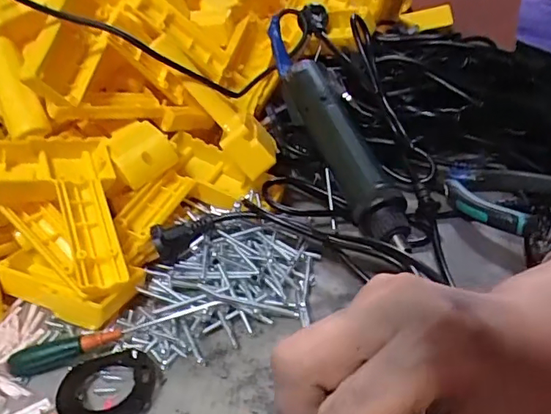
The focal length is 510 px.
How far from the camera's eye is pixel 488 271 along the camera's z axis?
0.382 metres

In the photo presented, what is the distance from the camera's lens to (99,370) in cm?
32.8

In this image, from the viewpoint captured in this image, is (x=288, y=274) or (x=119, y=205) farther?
(x=119, y=205)

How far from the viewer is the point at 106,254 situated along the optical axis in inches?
14.32

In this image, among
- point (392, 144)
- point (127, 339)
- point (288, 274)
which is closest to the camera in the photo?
point (127, 339)

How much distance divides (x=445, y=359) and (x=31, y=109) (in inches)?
15.46

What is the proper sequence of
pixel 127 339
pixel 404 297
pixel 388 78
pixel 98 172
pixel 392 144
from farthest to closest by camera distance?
pixel 388 78 > pixel 392 144 > pixel 98 172 > pixel 127 339 > pixel 404 297

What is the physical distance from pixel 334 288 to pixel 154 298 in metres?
0.132

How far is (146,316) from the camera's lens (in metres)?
0.366

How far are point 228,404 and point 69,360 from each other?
0.368 feet

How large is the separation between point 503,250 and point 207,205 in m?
0.249

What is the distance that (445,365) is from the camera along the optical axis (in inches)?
5.96

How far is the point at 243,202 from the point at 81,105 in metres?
0.158

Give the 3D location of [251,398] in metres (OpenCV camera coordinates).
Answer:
(-0.014, 0.113, 0.305)

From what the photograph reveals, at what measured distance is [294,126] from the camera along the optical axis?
48.6cm

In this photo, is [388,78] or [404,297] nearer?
[404,297]

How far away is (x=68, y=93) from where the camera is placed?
419 millimetres

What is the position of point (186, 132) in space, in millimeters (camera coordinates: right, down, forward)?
(-86, -71, 491)

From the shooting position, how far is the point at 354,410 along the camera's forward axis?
15.2 centimetres

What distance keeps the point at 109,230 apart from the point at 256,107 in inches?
8.74

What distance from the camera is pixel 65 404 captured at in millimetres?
304

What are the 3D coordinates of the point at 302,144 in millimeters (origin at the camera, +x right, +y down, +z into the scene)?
(25, -59, 485)

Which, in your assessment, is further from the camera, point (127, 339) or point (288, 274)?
point (288, 274)
